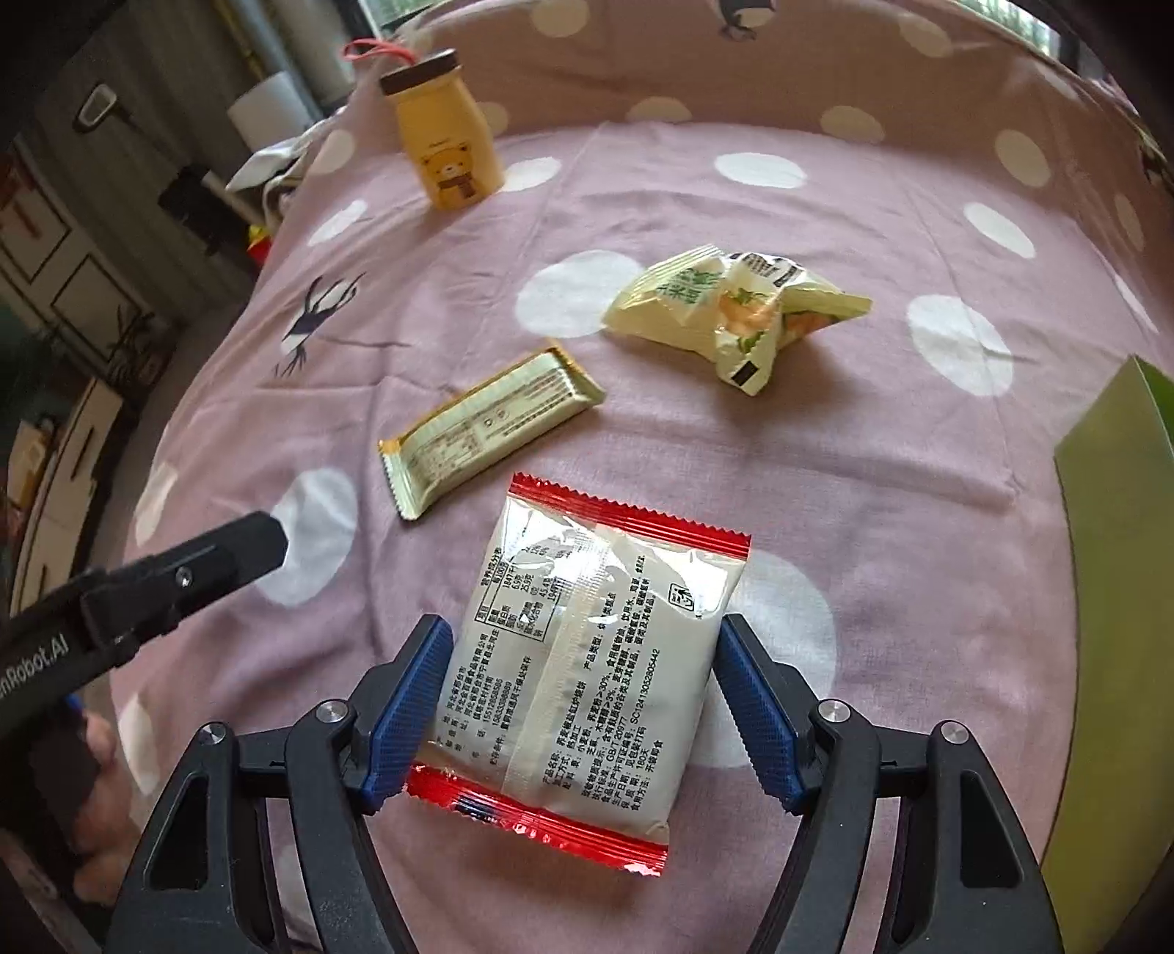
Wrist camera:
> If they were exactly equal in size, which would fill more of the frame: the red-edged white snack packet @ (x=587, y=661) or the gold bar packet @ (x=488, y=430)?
the red-edged white snack packet
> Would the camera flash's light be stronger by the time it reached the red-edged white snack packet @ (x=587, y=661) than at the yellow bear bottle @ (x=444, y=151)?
yes
